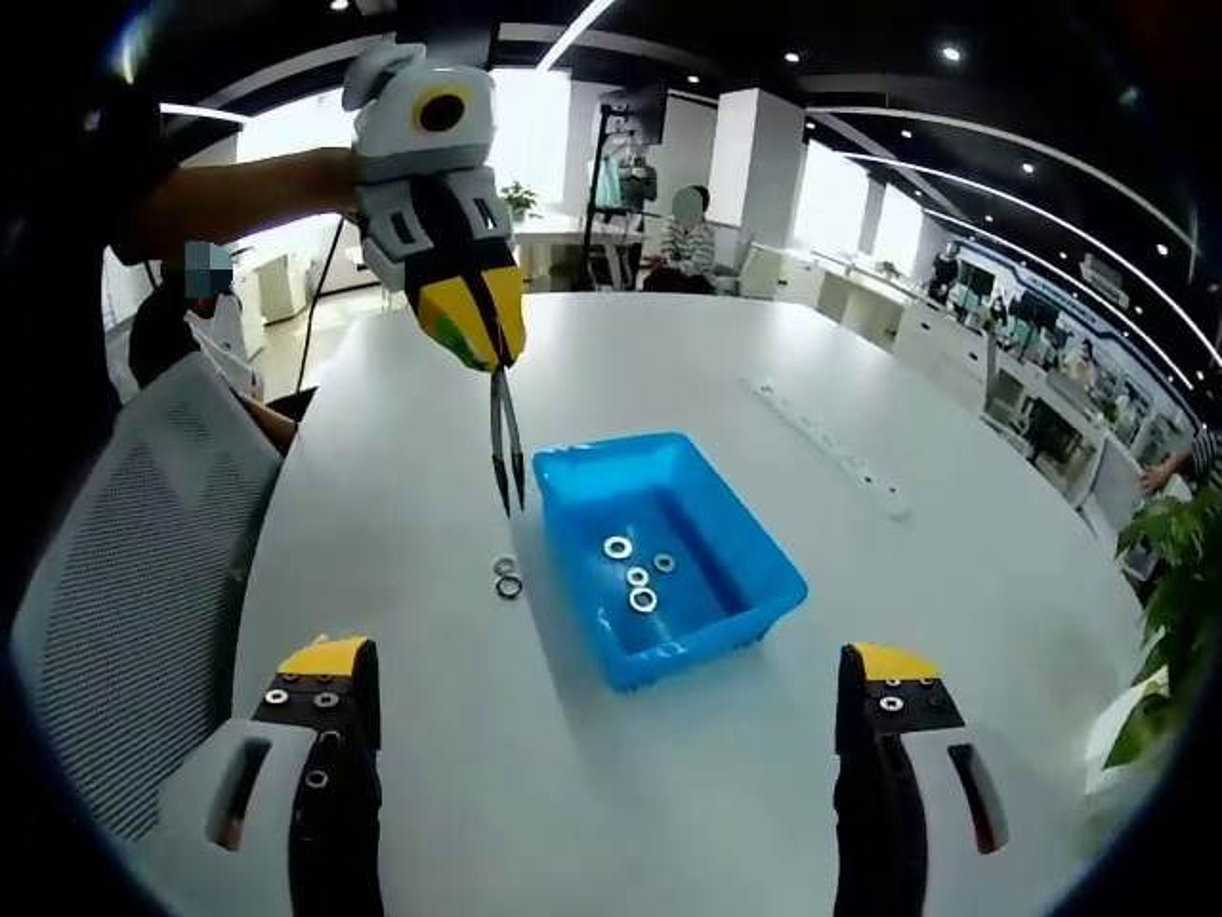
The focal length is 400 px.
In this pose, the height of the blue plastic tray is 5.3 cm.
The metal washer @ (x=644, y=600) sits 24.9 cm from the camera.
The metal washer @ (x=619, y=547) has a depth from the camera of 28.3 cm.
